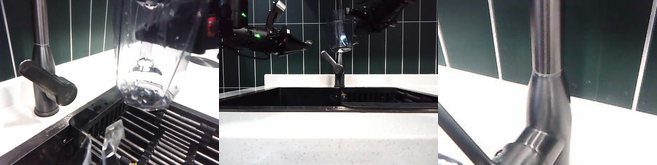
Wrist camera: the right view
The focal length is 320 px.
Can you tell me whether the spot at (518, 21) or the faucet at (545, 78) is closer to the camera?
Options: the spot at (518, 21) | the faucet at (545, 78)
the faucet at (545, 78)
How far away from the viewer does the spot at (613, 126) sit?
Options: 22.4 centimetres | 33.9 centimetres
33.9 centimetres
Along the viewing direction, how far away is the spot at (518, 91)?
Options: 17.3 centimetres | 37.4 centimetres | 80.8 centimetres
37.4 centimetres
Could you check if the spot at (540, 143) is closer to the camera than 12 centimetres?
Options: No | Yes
No
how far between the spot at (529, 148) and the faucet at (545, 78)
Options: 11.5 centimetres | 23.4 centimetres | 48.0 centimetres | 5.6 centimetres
5.6 centimetres
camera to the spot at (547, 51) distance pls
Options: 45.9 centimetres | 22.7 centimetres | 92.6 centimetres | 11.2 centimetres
22.7 centimetres
